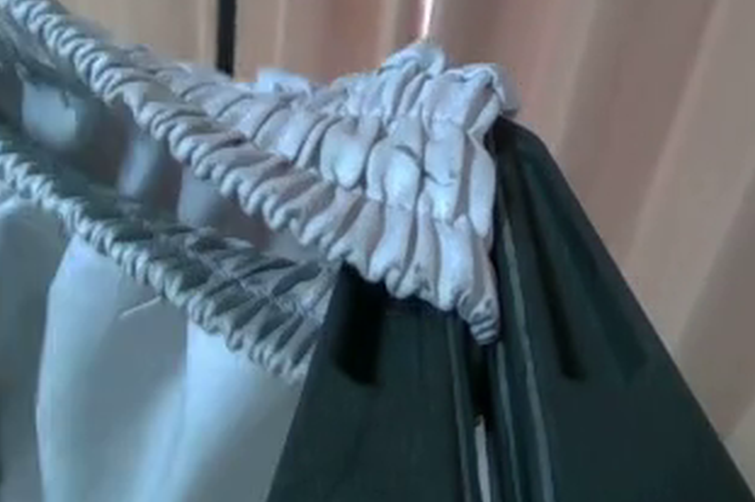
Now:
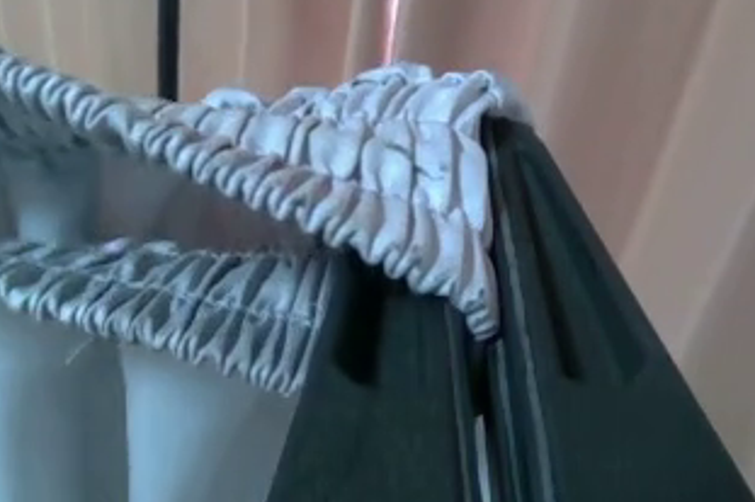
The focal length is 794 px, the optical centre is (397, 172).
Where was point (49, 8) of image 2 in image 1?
[96, 0]
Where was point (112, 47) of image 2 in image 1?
[156, 35]
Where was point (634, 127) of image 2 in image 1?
[648, 102]
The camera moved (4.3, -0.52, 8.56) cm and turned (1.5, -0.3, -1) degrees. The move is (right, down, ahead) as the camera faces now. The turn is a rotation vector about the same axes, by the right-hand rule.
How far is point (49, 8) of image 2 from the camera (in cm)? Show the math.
Same point in image 1: (96, 0)
Lens distortion: small
With the camera's turn undone = (96, 0) rotated by (-1.5, 0.3, 1) degrees = (105, 17)
Shift in x = 105 - 49 = 56 px
Pixels from centre = 105 - 397 = -292 px
Depth = (focal length * move right - pixels from centre * move ahead) / shift = (794 * 4.3 - (-292) * 8.56) / 56 = (3414.2 - (-2499.52)) / 56 = 5913.72 / 56 = 105.6 cm
